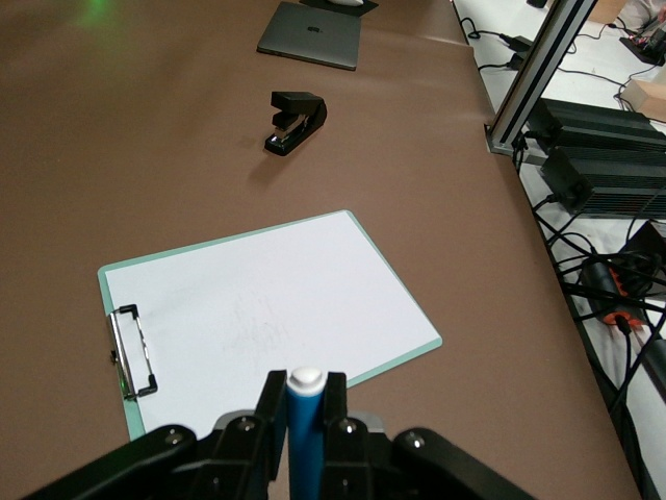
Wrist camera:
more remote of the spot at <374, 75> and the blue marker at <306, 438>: spot at <374, 75>
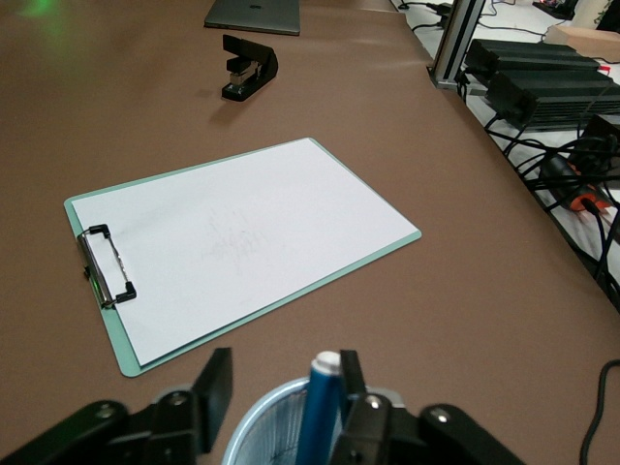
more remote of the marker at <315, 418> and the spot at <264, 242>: spot at <264, 242>
